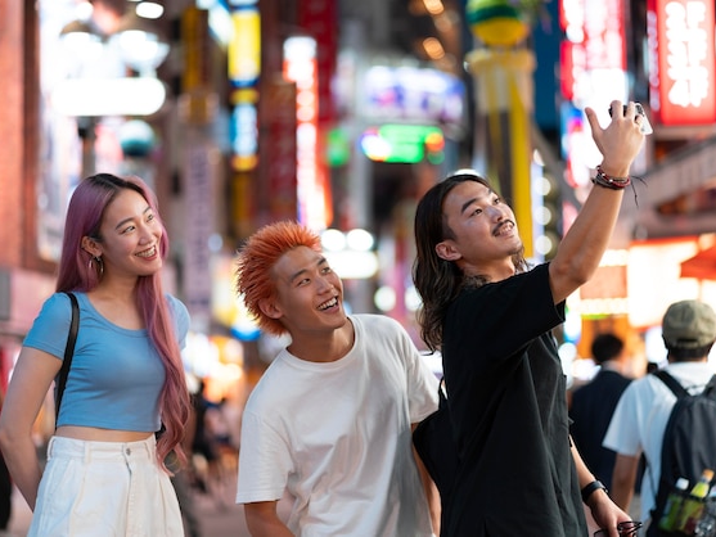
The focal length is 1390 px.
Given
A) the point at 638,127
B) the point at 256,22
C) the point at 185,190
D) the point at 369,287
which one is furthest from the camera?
the point at 369,287

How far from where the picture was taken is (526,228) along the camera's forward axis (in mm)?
15339

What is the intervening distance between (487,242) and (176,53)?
31182 mm

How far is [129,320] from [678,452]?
272 cm

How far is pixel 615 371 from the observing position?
9231 mm

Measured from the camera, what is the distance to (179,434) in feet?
15.5

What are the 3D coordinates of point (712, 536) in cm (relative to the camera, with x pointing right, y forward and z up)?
(156, 610, -118)

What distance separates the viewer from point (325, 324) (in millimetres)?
4681

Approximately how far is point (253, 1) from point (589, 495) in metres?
40.1

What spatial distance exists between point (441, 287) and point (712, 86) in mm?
13342

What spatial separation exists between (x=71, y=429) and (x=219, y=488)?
738 inches

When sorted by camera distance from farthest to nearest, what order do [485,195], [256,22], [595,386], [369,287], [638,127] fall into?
[369,287] → [256,22] → [595,386] → [485,195] → [638,127]

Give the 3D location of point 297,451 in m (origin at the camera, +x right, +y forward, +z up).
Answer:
(-0.20, 4.71, -0.62)

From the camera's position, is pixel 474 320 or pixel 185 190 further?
pixel 185 190

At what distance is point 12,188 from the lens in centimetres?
2418

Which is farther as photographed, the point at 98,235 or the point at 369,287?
the point at 369,287

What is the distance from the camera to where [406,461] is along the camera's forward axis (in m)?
4.78

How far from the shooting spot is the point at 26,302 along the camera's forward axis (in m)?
23.9

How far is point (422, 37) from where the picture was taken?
238ft

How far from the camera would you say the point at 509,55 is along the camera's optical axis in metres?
16.5

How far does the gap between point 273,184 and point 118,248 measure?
126ft

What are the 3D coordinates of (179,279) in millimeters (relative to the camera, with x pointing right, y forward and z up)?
(-5407, 42253, -331)

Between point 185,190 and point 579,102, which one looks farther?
point 185,190
